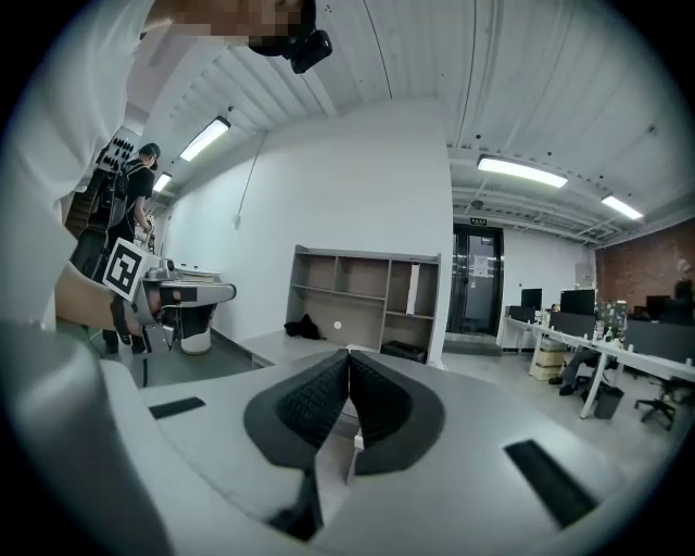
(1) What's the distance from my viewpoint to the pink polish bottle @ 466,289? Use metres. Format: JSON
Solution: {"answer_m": null}
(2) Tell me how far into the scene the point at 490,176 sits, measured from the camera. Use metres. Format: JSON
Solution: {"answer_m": 1.64}
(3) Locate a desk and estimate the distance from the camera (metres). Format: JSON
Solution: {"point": [283, 344], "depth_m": 0.86}
